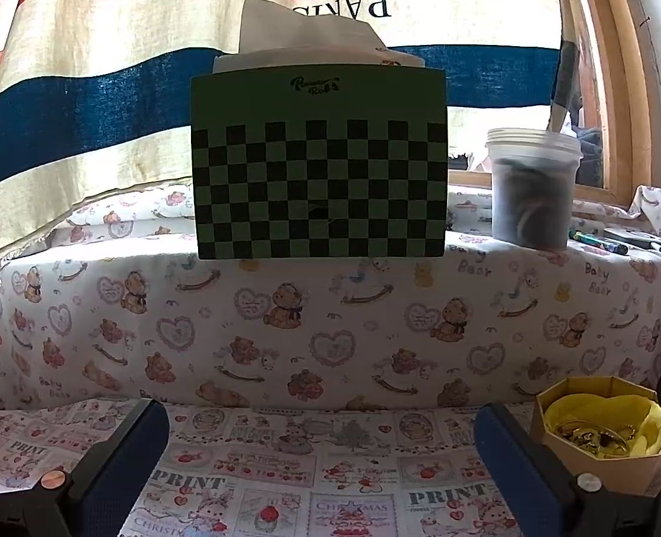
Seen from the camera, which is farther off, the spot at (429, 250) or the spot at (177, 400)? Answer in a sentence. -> The more distant is the spot at (177, 400).
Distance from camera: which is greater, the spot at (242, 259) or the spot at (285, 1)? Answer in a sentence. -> The farther one is the spot at (285, 1).
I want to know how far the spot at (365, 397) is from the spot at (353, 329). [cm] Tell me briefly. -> ~6.6 cm
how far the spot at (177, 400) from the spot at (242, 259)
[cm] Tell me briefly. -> approx 15.8 cm
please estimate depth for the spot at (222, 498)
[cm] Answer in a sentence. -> It's 18.7 cm away.
